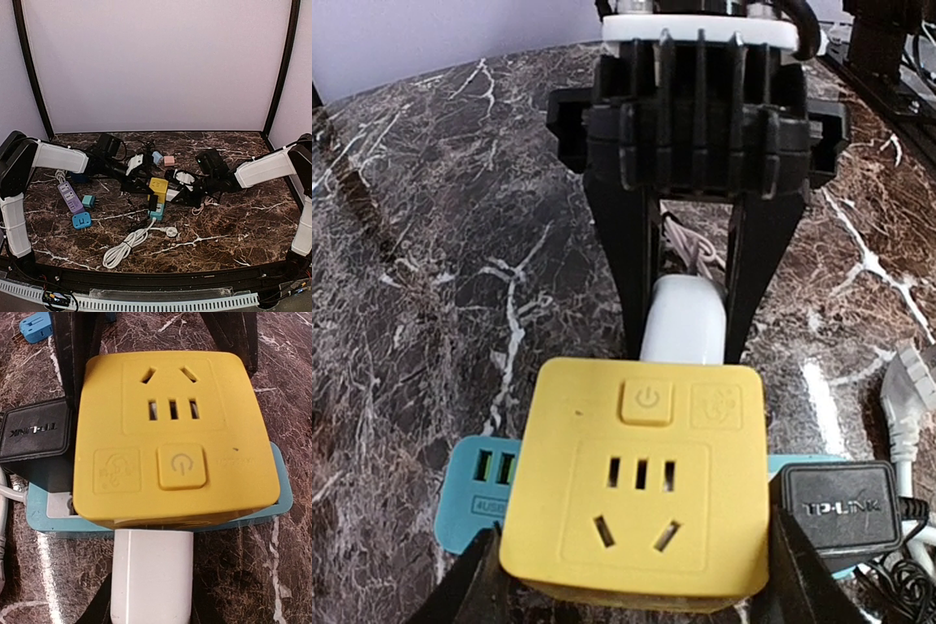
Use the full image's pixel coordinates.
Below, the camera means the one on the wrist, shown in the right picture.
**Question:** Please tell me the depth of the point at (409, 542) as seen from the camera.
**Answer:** ~16.7 centimeters

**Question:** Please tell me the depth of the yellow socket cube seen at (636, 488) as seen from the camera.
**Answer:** ~9.6 centimeters

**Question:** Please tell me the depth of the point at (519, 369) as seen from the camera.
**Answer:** ~22.0 centimeters

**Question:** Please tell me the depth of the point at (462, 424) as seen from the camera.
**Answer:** ~20.2 centimeters

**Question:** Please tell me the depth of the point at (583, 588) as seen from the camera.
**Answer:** ~8.1 centimeters

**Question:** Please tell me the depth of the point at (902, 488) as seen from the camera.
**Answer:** ~16.1 centimeters

